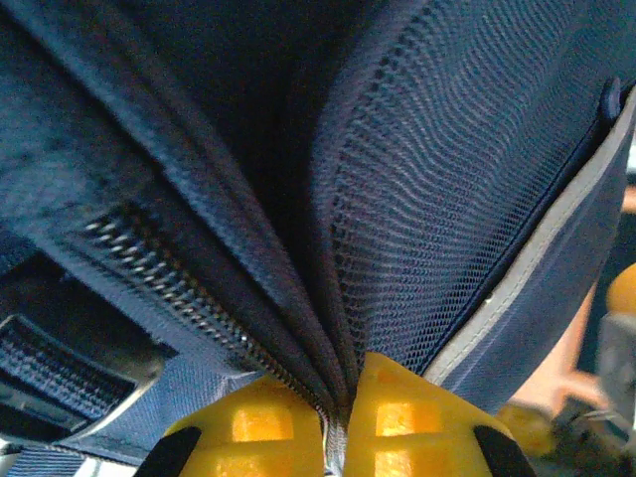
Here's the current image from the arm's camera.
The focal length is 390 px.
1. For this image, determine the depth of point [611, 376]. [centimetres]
Estimated at 18.5 cm.
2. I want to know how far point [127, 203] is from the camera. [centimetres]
5.5 cm.
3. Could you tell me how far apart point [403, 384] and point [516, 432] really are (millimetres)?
I'd say 146 mm.
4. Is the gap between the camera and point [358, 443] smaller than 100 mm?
Yes
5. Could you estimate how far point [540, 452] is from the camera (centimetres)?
Roughly 17.1 cm from the viewpoint.
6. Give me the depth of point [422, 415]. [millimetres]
Its depth is about 68 mm.
